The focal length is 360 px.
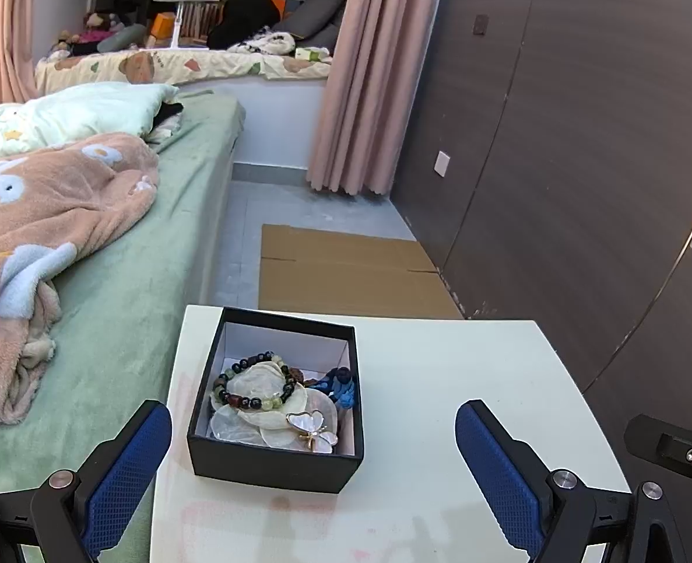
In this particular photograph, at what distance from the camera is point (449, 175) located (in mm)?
1312

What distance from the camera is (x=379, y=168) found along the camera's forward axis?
1.672 m

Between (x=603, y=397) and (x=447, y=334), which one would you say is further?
(x=603, y=397)

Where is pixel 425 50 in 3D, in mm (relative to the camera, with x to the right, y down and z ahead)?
(390, -1068, 1391)

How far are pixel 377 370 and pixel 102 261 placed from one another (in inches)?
13.33

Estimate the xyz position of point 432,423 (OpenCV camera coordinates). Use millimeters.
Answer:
(78, 121, 289)

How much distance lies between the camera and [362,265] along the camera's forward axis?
1300mm

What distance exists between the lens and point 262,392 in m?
0.229

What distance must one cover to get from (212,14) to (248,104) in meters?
0.924

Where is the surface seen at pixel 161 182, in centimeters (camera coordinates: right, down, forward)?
(-32.2, -18.0, 56.2)

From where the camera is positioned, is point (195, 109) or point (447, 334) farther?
point (195, 109)

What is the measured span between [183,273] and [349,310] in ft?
2.357

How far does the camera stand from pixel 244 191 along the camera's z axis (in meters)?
1.603

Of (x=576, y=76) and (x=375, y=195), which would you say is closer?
(x=576, y=76)

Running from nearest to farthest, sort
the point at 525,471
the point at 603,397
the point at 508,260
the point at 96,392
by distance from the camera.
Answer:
the point at 525,471 < the point at 96,392 < the point at 603,397 < the point at 508,260

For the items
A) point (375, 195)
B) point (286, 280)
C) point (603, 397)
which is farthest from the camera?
point (375, 195)

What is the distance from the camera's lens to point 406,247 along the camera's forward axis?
147.9 centimetres

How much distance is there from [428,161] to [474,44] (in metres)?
0.562

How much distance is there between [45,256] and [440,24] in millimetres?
1728

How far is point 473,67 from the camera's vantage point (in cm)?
111.7

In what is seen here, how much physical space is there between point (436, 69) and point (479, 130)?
0.500 m

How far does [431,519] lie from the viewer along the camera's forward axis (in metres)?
0.216

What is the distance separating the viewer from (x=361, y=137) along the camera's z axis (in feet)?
4.993
